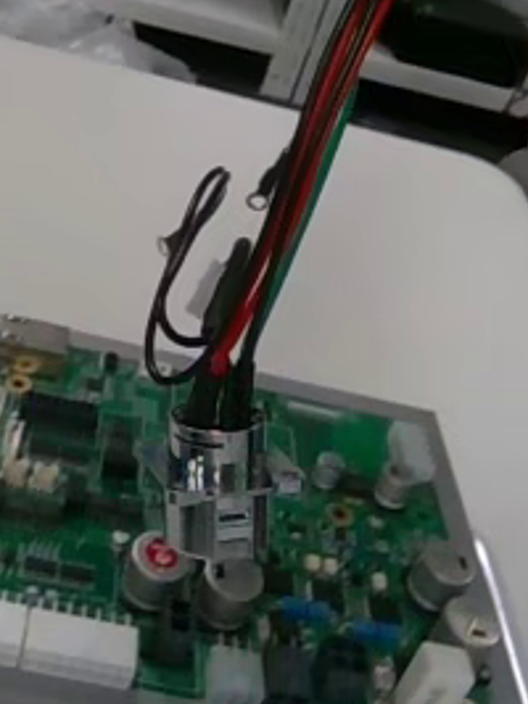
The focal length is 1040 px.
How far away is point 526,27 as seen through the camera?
9.065ft

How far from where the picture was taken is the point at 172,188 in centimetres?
80.4

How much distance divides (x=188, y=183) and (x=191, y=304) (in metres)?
0.17

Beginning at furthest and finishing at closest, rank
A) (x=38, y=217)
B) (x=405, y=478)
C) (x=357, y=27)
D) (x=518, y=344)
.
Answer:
1. (x=518, y=344)
2. (x=38, y=217)
3. (x=405, y=478)
4. (x=357, y=27)

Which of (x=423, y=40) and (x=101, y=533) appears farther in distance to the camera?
(x=423, y=40)

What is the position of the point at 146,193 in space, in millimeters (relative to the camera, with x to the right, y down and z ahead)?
(-90, -122, 788)

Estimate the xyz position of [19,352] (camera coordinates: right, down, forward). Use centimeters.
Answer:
(-9.0, 0.0, 38.0)

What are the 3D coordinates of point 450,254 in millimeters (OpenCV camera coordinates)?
(153, -83, 874)

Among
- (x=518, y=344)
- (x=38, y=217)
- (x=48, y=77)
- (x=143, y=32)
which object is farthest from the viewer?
(x=143, y=32)

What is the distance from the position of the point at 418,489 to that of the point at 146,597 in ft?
0.43

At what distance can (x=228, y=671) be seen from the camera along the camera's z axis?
1.015ft

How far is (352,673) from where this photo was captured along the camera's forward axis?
1.046 feet

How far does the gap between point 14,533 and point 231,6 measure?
8.364 feet

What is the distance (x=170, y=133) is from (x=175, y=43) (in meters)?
1.90

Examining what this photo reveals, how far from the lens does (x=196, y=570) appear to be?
1.087 feet

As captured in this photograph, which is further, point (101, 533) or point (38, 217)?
point (38, 217)

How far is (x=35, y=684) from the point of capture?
29.1 centimetres

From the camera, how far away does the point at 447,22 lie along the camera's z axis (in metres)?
2.69

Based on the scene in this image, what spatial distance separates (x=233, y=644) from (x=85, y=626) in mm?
45

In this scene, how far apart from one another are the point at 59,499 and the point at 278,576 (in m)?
0.07

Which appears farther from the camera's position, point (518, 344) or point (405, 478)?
point (518, 344)

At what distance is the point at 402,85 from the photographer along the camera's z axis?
2807 millimetres

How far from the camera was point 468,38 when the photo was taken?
2.73 m
